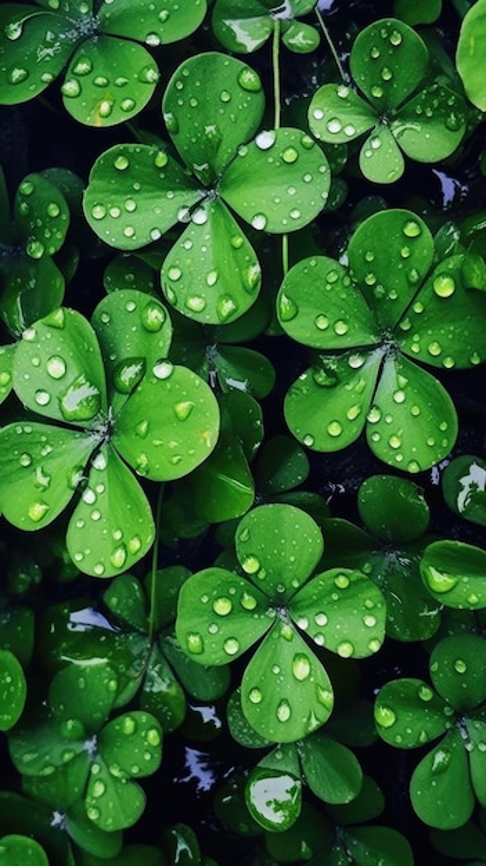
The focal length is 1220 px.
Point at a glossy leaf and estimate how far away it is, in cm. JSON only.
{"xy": [212, 111], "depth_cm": 14.0}
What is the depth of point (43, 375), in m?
0.140
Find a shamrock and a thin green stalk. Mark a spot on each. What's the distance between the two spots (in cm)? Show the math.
Shamrock: at (209, 187), depth ≈ 14.3 cm
Thin green stalk: at (155, 565), depth ≈ 15.2 cm
Gap across the image ≈ 4.6 cm
Depth gap = 15.2 - 14.3 = 0.9 cm
Straight-line distance = √(gap across the image² + depth gap²) = √(4.6² + 0.9²) = 4.7 cm
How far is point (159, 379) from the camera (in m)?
0.136
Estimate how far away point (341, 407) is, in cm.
14.2
